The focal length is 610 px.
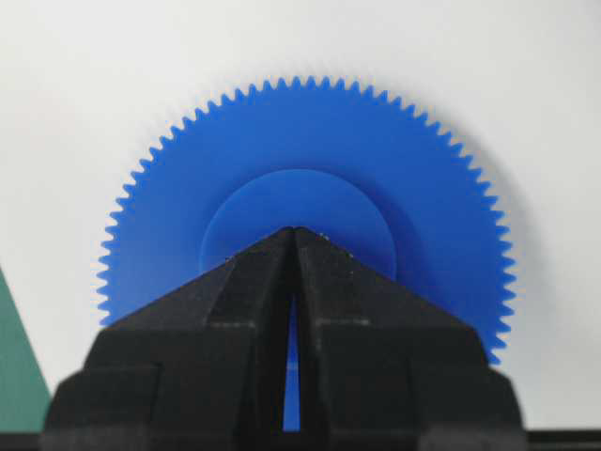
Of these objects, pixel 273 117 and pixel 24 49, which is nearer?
pixel 273 117

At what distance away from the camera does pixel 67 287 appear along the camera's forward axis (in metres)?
0.21

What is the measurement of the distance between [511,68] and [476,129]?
0.94 inches

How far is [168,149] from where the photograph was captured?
0.18 meters

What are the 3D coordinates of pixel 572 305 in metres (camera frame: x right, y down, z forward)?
(0.085, 0.022, 0.188)

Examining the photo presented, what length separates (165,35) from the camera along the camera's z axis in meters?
0.21

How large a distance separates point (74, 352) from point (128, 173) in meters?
0.06

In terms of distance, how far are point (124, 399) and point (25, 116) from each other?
177 millimetres

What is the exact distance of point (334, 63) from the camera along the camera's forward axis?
207 millimetres

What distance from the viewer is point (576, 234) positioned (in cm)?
19.2

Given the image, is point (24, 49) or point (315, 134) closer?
point (315, 134)

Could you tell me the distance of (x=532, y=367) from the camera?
186 millimetres

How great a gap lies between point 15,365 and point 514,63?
19.5 cm

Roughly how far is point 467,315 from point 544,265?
36 mm

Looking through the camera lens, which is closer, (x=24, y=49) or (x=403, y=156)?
(x=403, y=156)

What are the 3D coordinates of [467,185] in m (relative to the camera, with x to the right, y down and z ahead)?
(0.049, -0.014, 0.176)

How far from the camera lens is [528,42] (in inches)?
7.97

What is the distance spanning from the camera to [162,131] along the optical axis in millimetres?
210

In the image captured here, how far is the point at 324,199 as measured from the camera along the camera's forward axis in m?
0.17

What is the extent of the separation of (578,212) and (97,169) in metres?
0.16

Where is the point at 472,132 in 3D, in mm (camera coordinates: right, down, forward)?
(58, -33, 200)
